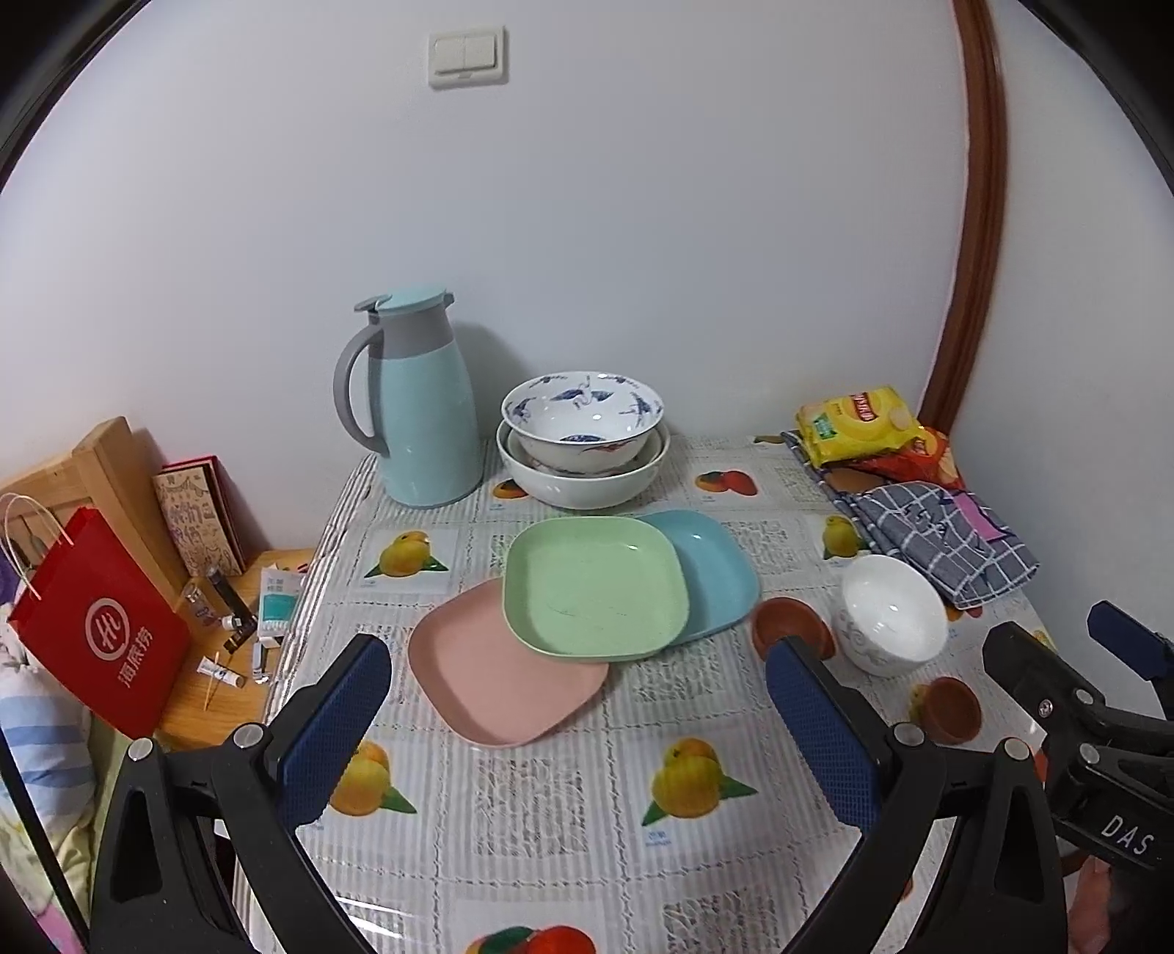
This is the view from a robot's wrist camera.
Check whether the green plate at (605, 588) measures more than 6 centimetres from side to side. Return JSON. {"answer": true}
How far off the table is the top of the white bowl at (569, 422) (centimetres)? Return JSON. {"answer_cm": 9.8}
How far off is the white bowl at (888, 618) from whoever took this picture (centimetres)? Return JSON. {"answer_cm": 36.6}
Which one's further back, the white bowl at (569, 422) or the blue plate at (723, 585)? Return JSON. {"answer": "white bowl"}
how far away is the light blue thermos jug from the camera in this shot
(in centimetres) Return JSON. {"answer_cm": 45.9}
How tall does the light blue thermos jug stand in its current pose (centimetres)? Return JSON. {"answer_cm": 23.1}
